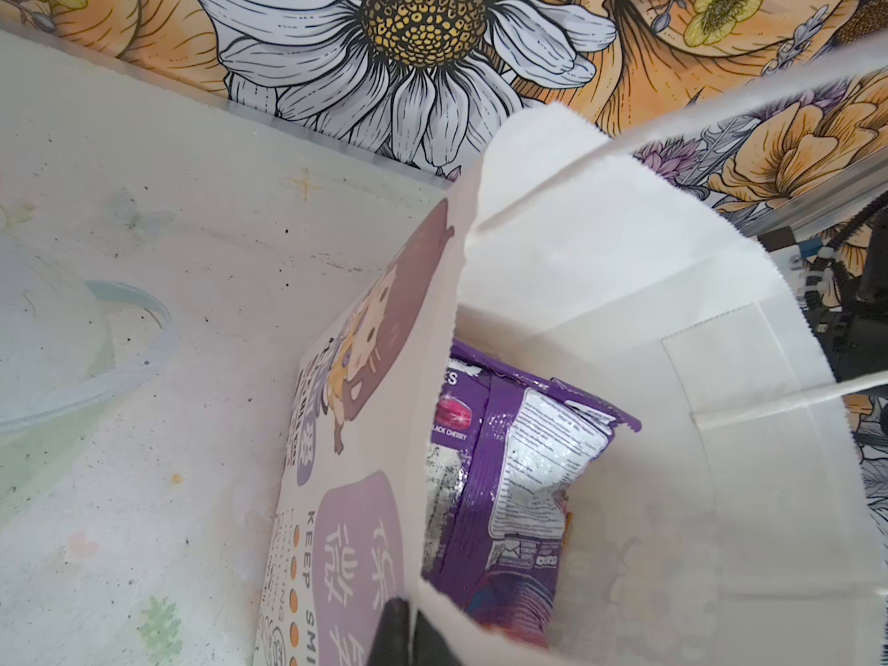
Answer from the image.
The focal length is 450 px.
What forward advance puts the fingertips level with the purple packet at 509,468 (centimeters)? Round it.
9
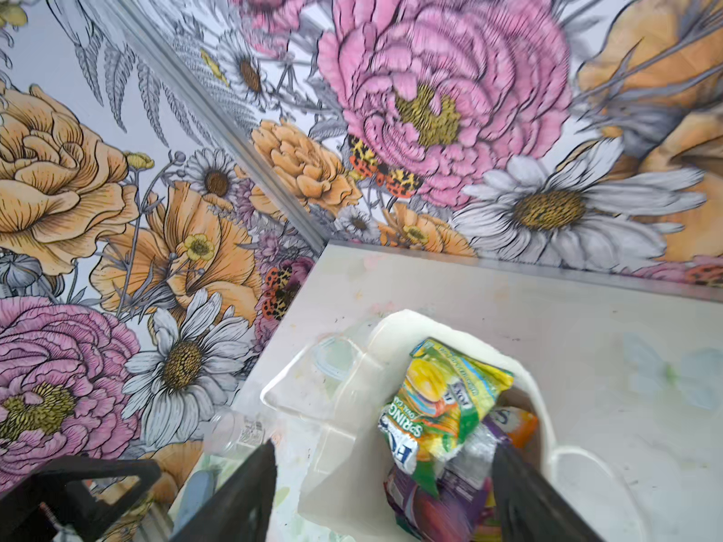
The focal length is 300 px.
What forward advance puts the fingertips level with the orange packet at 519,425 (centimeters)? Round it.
18
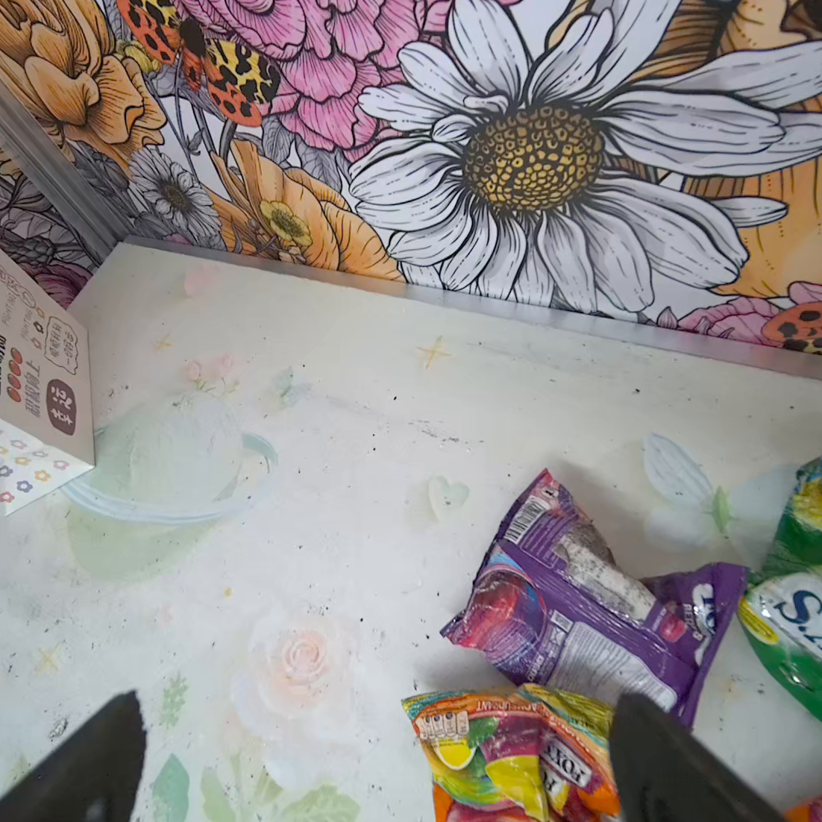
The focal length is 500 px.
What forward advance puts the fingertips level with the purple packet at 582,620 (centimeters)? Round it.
15
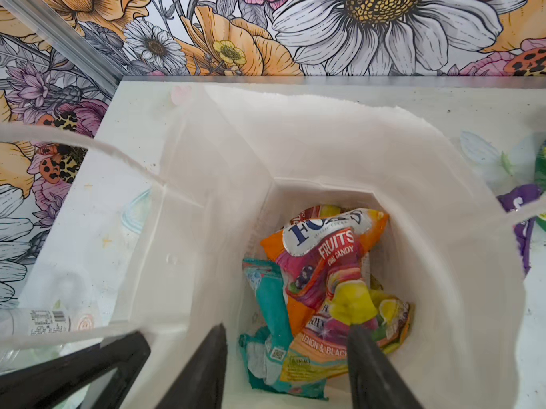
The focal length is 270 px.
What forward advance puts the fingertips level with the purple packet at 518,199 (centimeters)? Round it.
20
